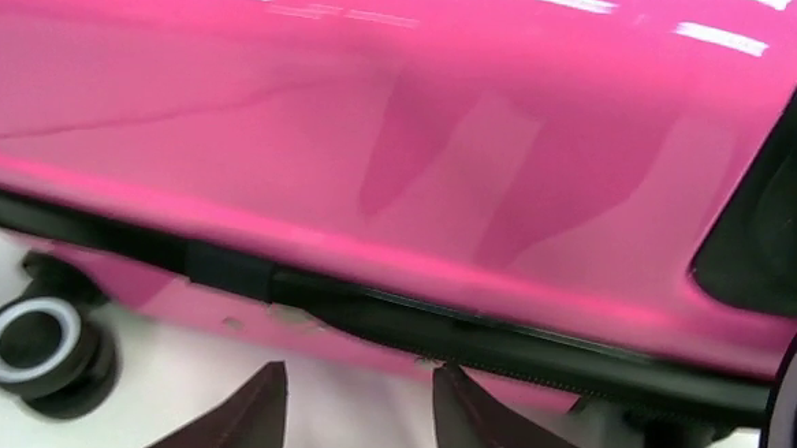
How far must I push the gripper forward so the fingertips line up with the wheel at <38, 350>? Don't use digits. Eight centimetres.
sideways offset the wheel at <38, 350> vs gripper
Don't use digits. Left sixteen centimetres.
